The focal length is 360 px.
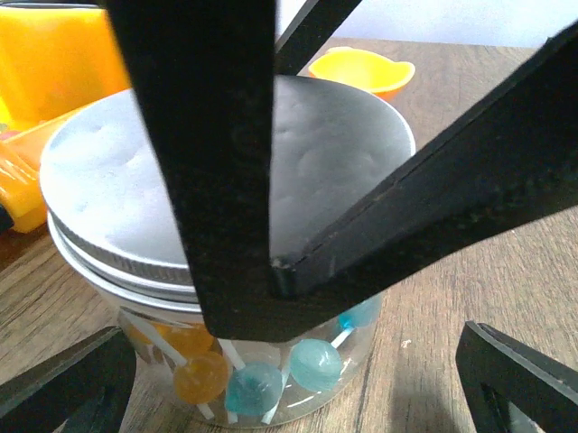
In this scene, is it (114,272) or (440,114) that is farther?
(440,114)

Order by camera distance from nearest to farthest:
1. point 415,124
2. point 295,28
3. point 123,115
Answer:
point 123,115, point 295,28, point 415,124

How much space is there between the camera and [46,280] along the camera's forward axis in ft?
0.458

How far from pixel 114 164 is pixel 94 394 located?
52 millimetres

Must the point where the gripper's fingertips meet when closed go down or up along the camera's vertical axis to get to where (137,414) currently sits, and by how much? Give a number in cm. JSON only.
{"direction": "down", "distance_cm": 2.1}

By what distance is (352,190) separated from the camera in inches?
2.69

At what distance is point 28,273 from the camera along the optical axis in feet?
0.467

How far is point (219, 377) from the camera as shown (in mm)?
81

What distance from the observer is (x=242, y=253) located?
41 millimetres

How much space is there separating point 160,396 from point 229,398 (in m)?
0.031

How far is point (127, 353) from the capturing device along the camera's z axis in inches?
3.67

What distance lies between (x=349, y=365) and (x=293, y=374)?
0.74 inches

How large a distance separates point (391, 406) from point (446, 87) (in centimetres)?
31.9

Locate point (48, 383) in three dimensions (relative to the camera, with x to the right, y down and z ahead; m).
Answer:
(-0.045, 0.030, 0.064)

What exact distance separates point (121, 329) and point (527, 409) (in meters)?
0.092

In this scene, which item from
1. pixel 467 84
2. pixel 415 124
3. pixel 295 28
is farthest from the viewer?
pixel 467 84

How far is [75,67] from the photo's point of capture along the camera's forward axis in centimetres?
22.5

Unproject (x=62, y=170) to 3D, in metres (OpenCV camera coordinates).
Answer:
(-0.046, -0.010, 0.070)

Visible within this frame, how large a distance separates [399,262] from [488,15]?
0.599 metres

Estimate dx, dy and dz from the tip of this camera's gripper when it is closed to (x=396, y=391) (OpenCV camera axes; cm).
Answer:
(3.0, 1.7, 1.0)

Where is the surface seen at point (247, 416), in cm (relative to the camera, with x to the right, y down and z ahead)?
(-1.2, 5.1, 9.1)

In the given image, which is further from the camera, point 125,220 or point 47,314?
point 47,314

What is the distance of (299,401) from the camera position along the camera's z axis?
0.303ft

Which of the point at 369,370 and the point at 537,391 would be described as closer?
the point at 537,391

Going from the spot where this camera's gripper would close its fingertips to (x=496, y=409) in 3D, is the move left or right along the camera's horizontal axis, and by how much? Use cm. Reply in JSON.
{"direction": "right", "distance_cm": 4.6}

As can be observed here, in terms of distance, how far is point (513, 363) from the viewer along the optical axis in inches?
2.79

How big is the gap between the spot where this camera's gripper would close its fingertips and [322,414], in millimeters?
23
